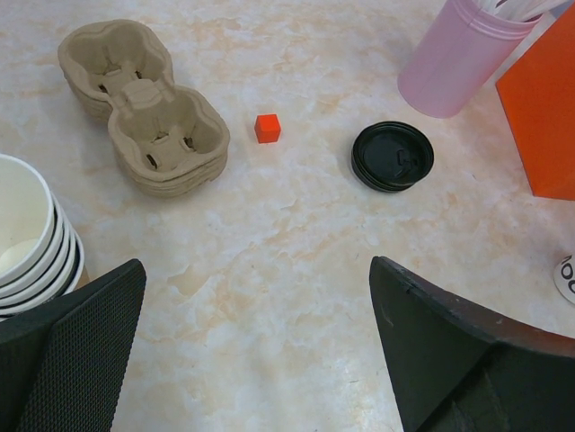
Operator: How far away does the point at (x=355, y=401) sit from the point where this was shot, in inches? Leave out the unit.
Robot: 14.9
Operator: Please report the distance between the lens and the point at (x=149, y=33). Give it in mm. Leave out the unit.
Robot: 422
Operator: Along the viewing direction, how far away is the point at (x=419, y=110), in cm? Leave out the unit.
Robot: 58.2
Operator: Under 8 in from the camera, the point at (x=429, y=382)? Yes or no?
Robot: Yes
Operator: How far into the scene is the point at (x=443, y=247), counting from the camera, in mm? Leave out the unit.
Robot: 483
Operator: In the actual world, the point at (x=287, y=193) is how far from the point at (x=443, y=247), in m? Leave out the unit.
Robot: 0.199
